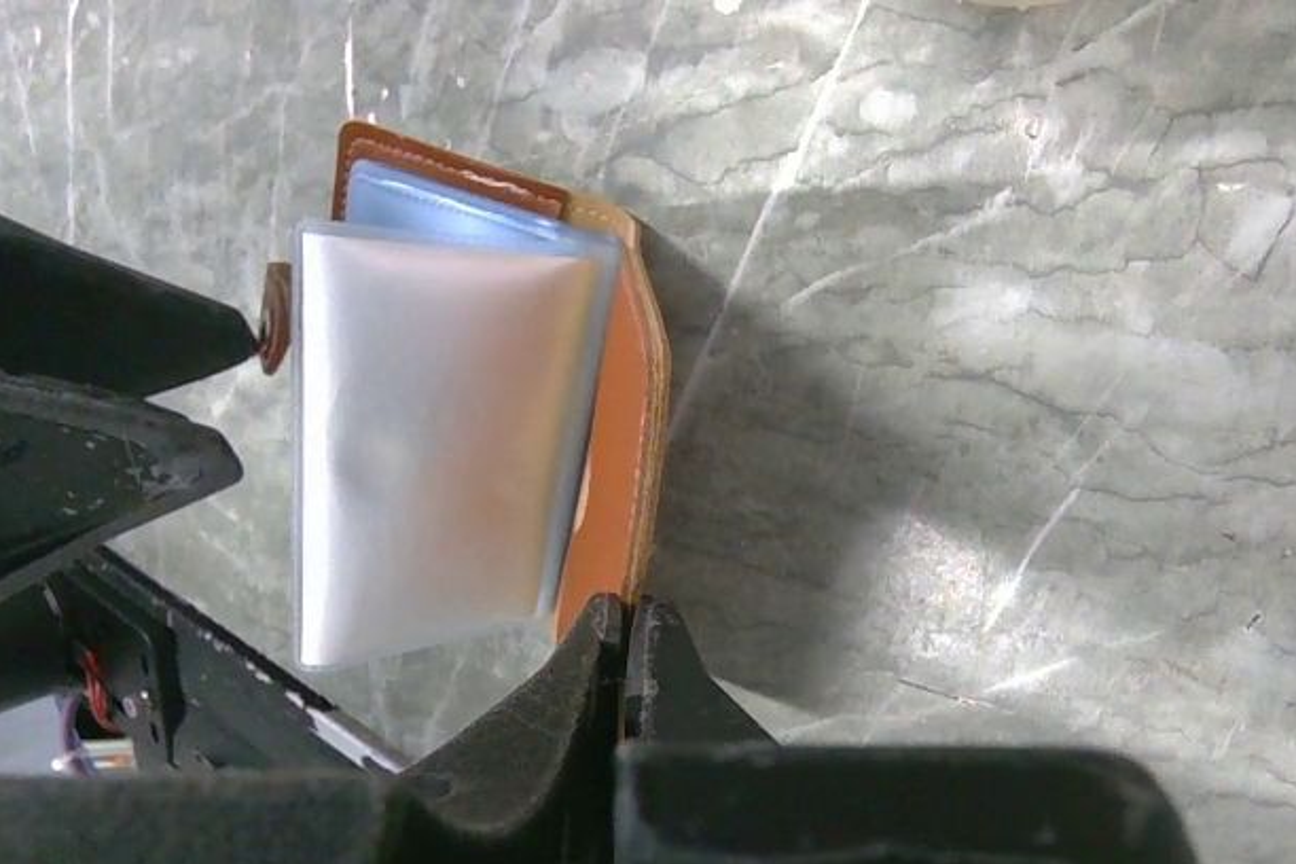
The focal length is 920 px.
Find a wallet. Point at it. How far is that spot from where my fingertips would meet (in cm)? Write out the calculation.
Where the fingertips would meet: pixel (637, 619), depth ~ 14.9 cm
Wallet: pixel (460, 308), depth ~ 17.9 cm
Forward = object depth - fingertip depth = 17.9 - 14.9 = 3.0 cm
Right of the fingertips ~ -3.6 cm
Down from the fingertips ~ -5.7 cm
Distance = sqrt(forward**2 + right**2 + down**2) = sqrt(3.0**2 + (-3.6)**2 + (-5.7)**2) = 7.4 cm
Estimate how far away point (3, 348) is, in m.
0.206
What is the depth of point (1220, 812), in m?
0.152
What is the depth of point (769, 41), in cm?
16.7
